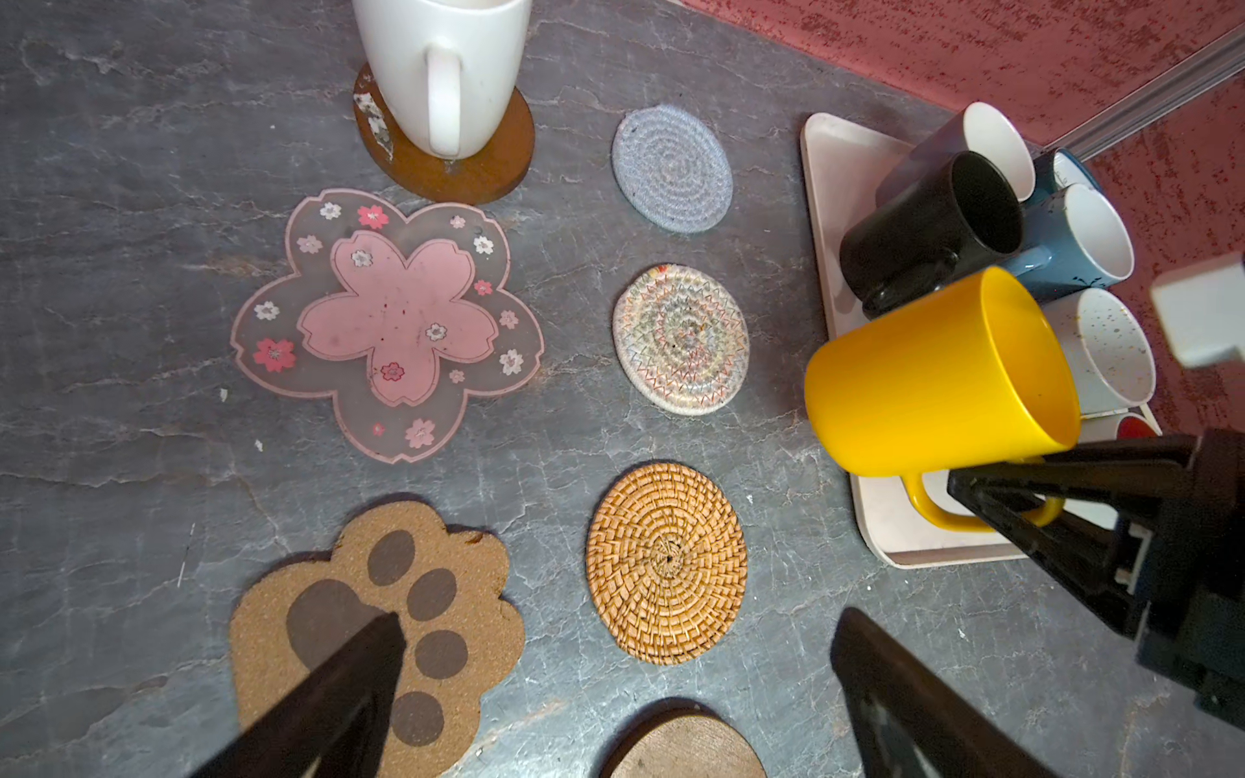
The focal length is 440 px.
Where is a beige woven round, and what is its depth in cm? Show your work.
Pixel: (679, 338)
Edge pixels: (628, 286), (736, 394)
Span in pixels = √((736 - 628)² + (394 - 286)²) = 153 px
Physical span ≈ 10.5 cm
Depth = focal length · physical span / span in pixels = 440 · 10.5 / 153 = 30.2 cm
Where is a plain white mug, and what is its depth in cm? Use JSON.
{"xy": [441, 67], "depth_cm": 18.6}
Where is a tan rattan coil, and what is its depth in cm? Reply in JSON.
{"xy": [666, 563], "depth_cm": 26.7}
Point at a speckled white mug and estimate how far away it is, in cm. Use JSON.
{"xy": [1111, 351], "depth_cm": 36.4}
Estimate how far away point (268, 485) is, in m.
0.213
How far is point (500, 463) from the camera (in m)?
0.252
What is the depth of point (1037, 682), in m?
0.352
